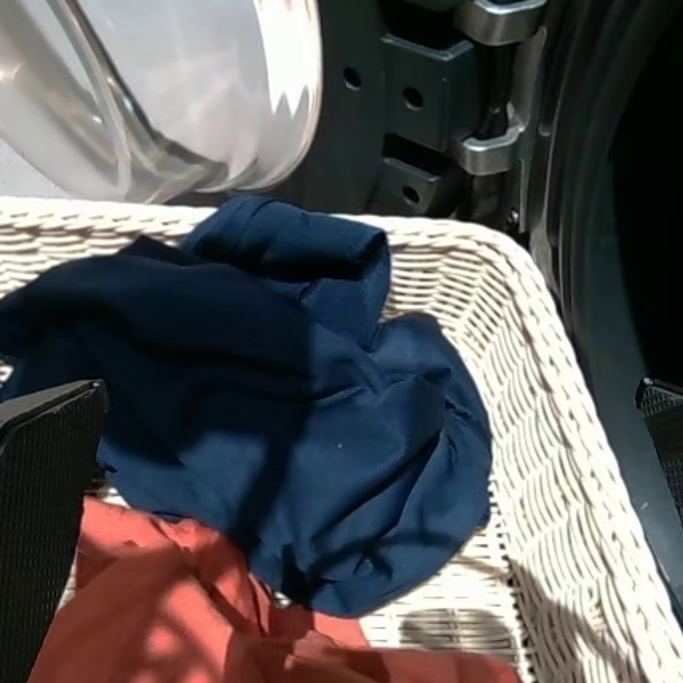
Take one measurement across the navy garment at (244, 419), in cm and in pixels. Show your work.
Real size ≈ 15.8 cm
Opposite edges: (123, 494), (419, 314)
Apparent size = sqrt((419 - 123)^2 + (494 - 314)^2) = 346 px
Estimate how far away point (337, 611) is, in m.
0.25
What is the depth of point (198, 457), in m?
0.24
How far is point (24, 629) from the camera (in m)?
0.08
